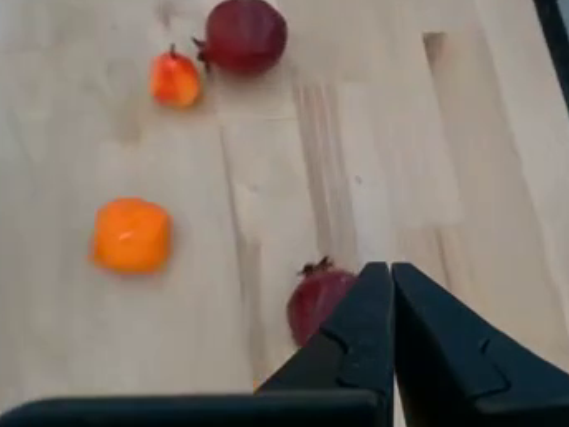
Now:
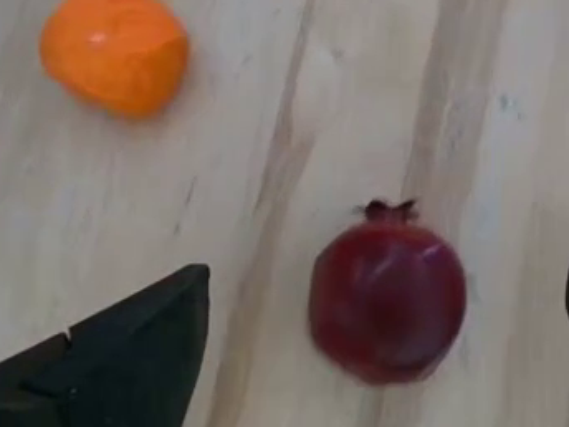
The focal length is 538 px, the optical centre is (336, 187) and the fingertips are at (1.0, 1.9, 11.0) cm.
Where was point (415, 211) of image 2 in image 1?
[330, 261]
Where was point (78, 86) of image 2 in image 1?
[121, 265]
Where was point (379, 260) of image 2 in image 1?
[318, 297]
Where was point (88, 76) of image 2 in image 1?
[127, 258]
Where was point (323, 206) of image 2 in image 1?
[278, 279]
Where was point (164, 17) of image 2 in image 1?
[155, 210]
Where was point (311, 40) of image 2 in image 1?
[236, 186]
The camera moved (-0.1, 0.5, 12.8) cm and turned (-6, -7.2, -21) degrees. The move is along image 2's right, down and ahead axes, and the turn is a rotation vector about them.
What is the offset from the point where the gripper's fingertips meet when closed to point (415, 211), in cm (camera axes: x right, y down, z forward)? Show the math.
Same point in image 1: (330, 261)
Lens distortion: small
With the camera's turn undone = (330, 261) rotated by (6, 7.2, 21) degrees = (380, 211)
Parallax in x = 380 − 415 = -35 px
Pixels from centre = 380 − 336 = 44 px
Depth = (focal length × move right − pixels from centre × move ahead) / parallax = (538 × (-0.1) − 44 × 12.8) / (-35) = (-53.8 − 563.2) / (-35) = -617 / (-35) = 17.6 cm
Right of the camera = (x − centre x) × depth / focal length = (415 − 336) × 17.6 / 538 = 2.6 cm
Down from the camera = (y − centre y) × depth / focal length = (211 − 187) × 17.6 / 538 = 0.8 cm
Offset = (right, down, depth) − fingertips = (2.6, 0.8, 17.6) − (1.0, 1.9, 11.0) = (1.6, -1.1, 6.6) cm
Between the fingers? no
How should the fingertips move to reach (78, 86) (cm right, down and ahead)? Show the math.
Same point in image 1: (121, 265)
Lens distortion: small
With the camera's turn undone = (121, 265) rotated by (6, 7.2, 21) degrees = (192, 141)
Parallax in x = 192 − 78 = 114 px
Pixels from centre = 192 − 336 = -144 px
Depth = (focal length × move right − pixels from centre × move ahead) / parallax = (538 × (-0.1) − (-144) × 12.8) / 114 = (-53.8 − (-1843.2)) / 114 = 1789.4 / 114 = 15.7 cm
Right of the camera = (x − centre x) × depth / focal length = (78 − 336) × 15.7 / 538 = -7.5 cm
Down from the camera = (y − centre y) × depth / focal length = (86 − 187) × 15.7 / 538 = -2.9 cm
Offset = (right, down, depth) − fingertips = (-7.5, -2.9, 15.7) − (1.0, 1.9, 11.0) = (-8.5, -4.8, 4.7) cm
Between the fingers? no
